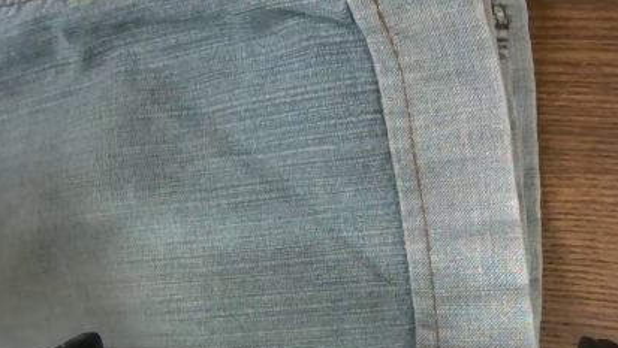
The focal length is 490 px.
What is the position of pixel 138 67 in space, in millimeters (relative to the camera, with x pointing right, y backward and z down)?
(-61, -181, -38)

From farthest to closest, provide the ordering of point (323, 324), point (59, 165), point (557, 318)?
point (59, 165) > point (323, 324) > point (557, 318)

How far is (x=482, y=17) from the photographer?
5.43 inches

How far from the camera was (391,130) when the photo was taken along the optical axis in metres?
0.15

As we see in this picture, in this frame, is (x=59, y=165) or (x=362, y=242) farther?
(x=59, y=165)

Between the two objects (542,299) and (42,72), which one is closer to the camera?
(542,299)

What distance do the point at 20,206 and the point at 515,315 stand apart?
0.608ft

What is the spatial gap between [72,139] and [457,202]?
0.466 ft

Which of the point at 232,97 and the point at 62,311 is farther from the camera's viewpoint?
the point at 62,311

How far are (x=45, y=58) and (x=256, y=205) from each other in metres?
0.10

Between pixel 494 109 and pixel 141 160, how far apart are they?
123 millimetres

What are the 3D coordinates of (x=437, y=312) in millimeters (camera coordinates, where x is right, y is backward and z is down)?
(41, -151, 44)

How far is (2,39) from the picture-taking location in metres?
0.20

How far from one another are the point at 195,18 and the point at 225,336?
11.2 cm

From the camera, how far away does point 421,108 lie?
150mm

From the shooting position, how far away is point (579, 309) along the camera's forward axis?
0.457 ft

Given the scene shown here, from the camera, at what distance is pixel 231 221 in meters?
0.17

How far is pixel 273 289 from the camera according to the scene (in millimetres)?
167

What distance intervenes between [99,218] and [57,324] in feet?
0.15

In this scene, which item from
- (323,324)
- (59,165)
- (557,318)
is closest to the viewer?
(557,318)

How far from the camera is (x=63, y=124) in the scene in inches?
7.49

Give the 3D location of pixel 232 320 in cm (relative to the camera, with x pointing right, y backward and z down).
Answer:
(-2.6, -17.1, 5.1)

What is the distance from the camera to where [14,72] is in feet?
0.65
